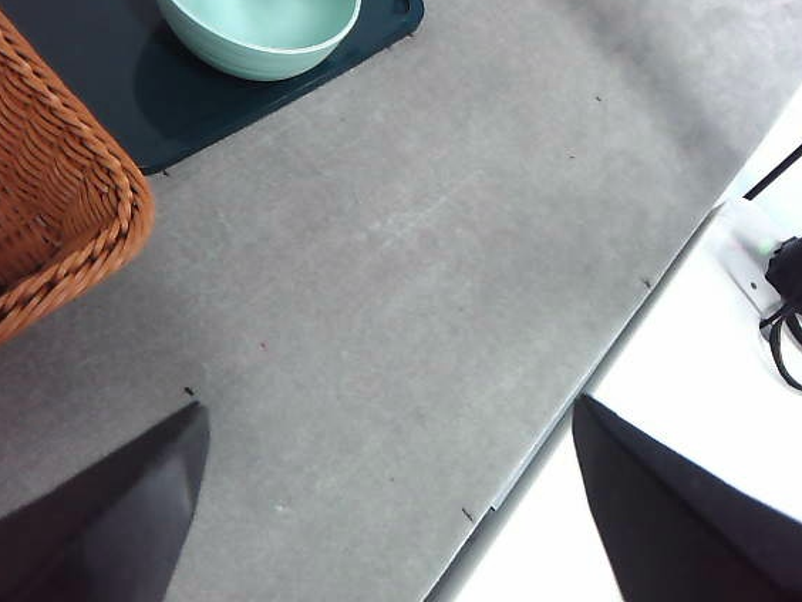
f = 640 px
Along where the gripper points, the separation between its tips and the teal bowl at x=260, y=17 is 34.9 cm.
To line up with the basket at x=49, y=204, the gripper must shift left.
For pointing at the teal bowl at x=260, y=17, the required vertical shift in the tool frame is up.
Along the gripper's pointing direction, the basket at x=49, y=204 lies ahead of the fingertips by 19.5 cm.
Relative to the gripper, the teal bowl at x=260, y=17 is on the left.
